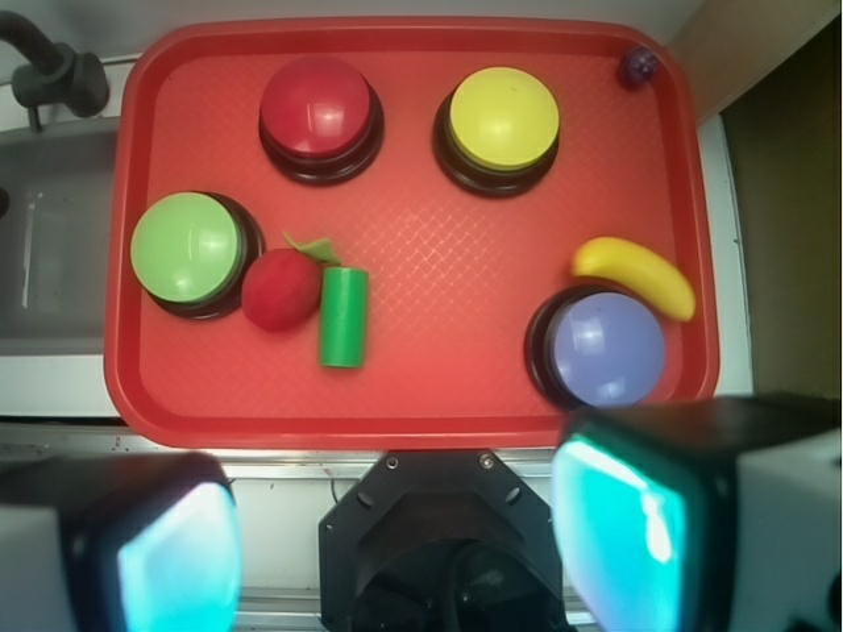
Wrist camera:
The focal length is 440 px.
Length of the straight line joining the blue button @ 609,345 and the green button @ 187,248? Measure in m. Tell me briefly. Just about 0.261 meters.
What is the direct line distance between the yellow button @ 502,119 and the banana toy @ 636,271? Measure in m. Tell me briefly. Straight line: 0.132 meters.
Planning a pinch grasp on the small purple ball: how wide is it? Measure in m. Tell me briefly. It's about 0.028 meters across.
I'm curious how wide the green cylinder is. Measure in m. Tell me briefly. That'd be about 0.028 meters.
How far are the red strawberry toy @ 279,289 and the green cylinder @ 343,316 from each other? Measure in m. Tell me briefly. The distance is about 0.041 meters.
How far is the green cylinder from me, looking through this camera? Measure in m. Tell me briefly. That's 0.266 meters.
